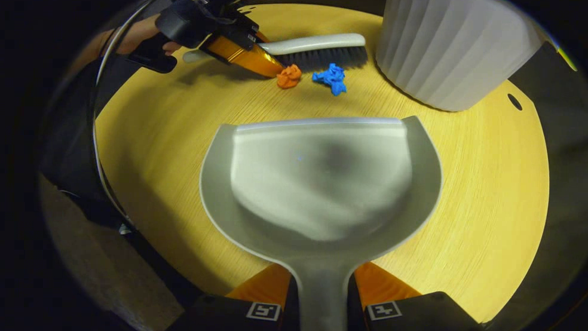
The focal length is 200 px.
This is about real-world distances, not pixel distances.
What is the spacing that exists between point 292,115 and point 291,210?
5.07 inches

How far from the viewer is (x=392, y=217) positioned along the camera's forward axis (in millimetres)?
145

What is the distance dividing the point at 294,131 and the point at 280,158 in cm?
3.4

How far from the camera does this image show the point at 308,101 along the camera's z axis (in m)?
0.232

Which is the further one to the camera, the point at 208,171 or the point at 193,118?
the point at 193,118

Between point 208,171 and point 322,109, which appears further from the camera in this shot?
point 322,109

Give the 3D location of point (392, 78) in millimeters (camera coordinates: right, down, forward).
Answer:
(133, -142, 217)

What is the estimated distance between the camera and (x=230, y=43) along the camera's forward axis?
0.595 ft

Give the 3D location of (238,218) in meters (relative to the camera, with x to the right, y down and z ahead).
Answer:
(-0.052, 0.053, 0.162)

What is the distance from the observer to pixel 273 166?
0.620 feet

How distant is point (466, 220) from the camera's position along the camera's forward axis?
0.146 m

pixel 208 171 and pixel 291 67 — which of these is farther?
pixel 291 67

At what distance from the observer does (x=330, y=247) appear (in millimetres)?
143

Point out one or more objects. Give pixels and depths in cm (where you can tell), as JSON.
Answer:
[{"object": "grey dustpan", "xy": [320, 186], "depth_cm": 17.6}, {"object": "broom", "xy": [320, 50], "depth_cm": 21.7}, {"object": "orange wad", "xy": [289, 77], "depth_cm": 23.6}, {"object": "bin", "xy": [454, 49]}]

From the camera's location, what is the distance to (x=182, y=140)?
0.243 meters

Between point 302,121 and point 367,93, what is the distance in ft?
0.375

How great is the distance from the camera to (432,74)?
154mm

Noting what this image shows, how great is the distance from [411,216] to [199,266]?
232 millimetres
